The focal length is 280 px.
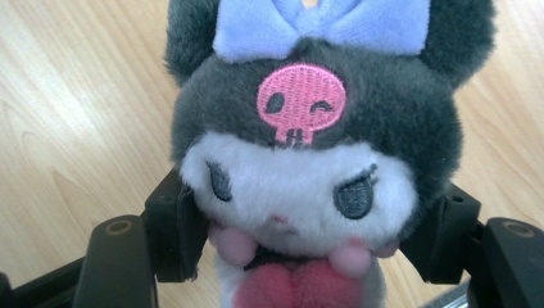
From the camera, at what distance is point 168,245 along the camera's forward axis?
6.9 centimetres

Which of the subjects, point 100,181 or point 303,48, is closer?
point 303,48

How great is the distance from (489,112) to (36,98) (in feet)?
1.29

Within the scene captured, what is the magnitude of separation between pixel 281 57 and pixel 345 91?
15mm

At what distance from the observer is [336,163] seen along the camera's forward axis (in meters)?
0.06

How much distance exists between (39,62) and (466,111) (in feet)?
1.22

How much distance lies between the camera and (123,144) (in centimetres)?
24.3

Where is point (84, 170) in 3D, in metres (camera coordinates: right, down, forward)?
(-0.166, 0.015, 0.246)

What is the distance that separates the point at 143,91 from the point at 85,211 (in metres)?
0.12

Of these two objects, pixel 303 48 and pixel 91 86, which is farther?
pixel 91 86

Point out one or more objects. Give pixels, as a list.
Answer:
- plush toy (314, 154)

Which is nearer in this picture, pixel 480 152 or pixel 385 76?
pixel 385 76

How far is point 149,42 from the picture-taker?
0.769ft

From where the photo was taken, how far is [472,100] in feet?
0.79

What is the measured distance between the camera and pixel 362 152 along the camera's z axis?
6.0 centimetres

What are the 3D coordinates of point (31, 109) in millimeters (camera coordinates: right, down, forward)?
(-208, -38, 240)

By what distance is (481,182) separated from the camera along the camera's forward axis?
0.819ft

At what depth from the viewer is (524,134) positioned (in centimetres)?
24.5
